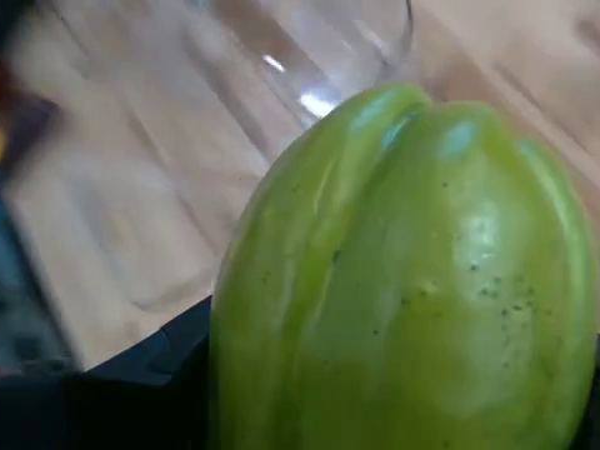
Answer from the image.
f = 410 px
### which is deeper the point at column 343, row 113 or the point at column 50, row 151
Answer in a sentence.
Comparing how far the point at column 343, row 113 and the point at column 50, row 151 are from the camera, the farther is the point at column 50, row 151.

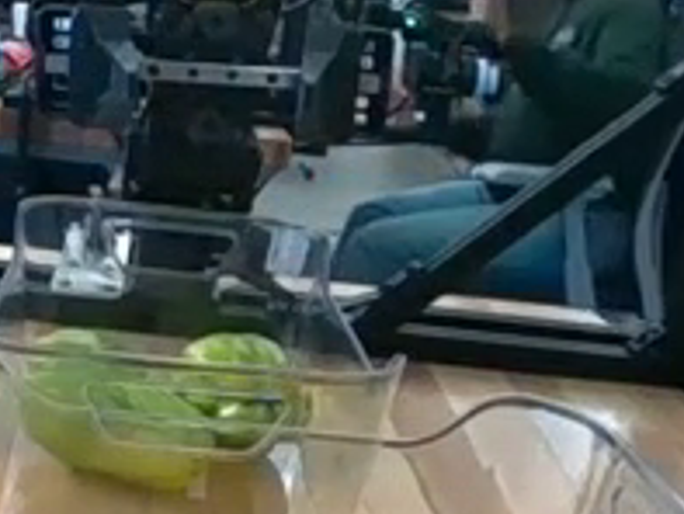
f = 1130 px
### which is deeper the point at column 175, row 46 or the point at column 519, row 408
Answer in a sentence.
Comparing how far the point at column 175, row 46 and the point at column 519, row 408 are from the camera, the farther is the point at column 519, row 408.

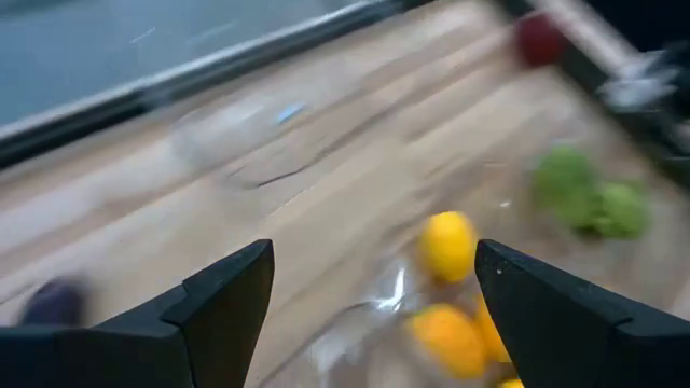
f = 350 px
### which is deeper the point at column 467, row 321 or the point at column 386, row 254
Answer in a sentence.
Comparing how far the point at column 467, row 321 and the point at column 386, row 254 are from the camera, the farther is the point at column 386, row 254.

